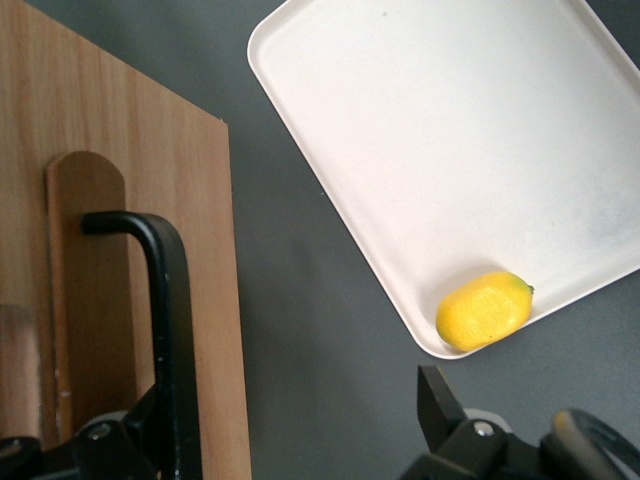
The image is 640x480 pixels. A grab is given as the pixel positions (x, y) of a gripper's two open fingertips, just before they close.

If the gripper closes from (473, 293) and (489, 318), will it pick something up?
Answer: No

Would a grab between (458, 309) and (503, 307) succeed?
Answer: No

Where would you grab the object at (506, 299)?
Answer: [[460, 270], [503, 342]]

